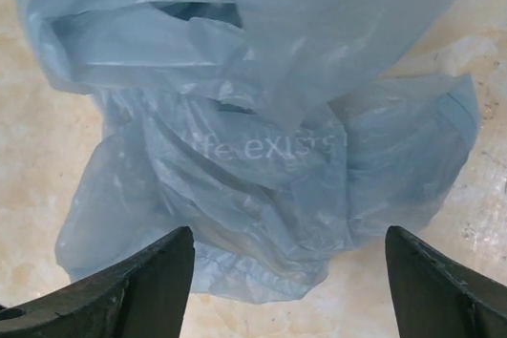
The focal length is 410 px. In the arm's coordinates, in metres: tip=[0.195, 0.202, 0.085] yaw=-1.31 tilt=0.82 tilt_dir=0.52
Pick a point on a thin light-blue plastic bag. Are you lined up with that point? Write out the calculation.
Thin light-blue plastic bag: at (227, 43)
Where the gripper would land if it went straight down: (305, 221)
Error right in the image: about -0.012 m
Error up in the image: about 0.062 m
Image right, in the arm's axes = (cos(yaw), sin(yaw)) = (cos(-1.31), sin(-1.31)) = (0.258, -0.966)
Image up, in the arm's axes = (-sin(yaw), cos(yaw)) = (0.966, 0.258)
Move = error right * image right + error up * image up = -0.012 * (0.258, -0.966) + 0.062 * (0.966, 0.258) = (0.057, 0.028) m
New position = tip + move = (0.195, 0.202) + (0.057, 0.028) = (0.252, 0.230) m
Length of the move = sqrt(0.057^2 + 0.028^2) = 0.064 m
Lined up (within 0.02 m)? 0.064 >= 0.02, so no
